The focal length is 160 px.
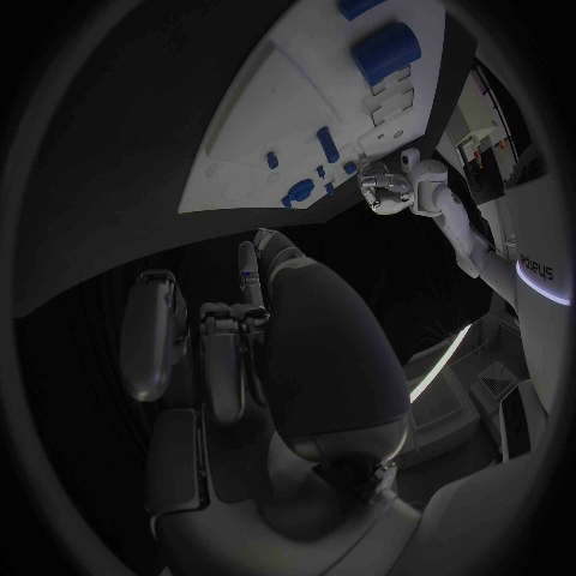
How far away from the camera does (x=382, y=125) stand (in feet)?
0.612

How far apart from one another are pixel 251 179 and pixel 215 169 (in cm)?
7.0

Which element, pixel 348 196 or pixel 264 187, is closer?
pixel 264 187

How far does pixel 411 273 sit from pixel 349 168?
0.974m

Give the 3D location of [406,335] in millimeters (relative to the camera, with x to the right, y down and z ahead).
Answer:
(888, 284, 961)

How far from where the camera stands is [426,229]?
2.907 ft

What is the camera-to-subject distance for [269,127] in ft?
0.441

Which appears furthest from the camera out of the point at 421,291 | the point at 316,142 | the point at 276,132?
the point at 421,291

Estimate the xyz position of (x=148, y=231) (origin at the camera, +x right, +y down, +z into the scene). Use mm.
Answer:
(-228, -75, 203)

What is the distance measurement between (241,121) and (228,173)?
0.088 metres

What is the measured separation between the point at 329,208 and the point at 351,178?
221 millimetres

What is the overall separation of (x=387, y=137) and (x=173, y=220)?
1.331 ft

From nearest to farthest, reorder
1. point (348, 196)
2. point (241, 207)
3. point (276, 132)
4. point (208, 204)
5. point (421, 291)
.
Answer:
1. point (276, 132)
2. point (208, 204)
3. point (241, 207)
4. point (348, 196)
5. point (421, 291)

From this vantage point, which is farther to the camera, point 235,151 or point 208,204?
point 208,204

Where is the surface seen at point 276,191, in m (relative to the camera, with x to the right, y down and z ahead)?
(-0.017, -0.157, 0.306)

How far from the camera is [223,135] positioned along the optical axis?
118mm

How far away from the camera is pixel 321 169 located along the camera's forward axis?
0.912 ft

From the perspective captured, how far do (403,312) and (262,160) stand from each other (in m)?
1.187

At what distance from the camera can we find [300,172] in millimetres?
274

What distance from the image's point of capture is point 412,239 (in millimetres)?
902

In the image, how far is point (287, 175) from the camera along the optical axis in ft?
0.877

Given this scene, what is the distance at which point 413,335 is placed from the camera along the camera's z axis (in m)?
0.953

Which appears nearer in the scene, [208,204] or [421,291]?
[208,204]
